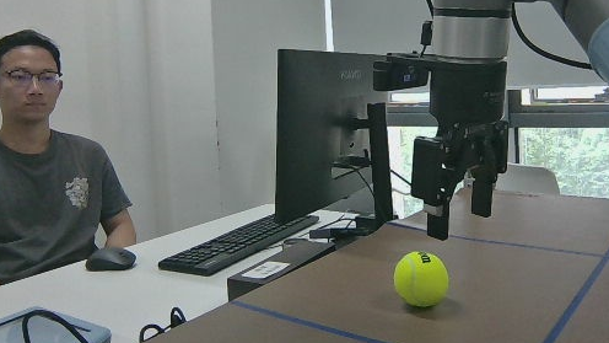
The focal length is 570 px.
(1) Which way, left or right, should the keyboard at (217, 252) be dragged across the image to reach the tennis ball?
Solution: right
(2) depth check: moving the tennis ball to the keyboard at (217, 252), does it go closer to the camera or farther from it?
Solution: farther
(3) Is the tennis ball more than 4 in wide?
Solution: no
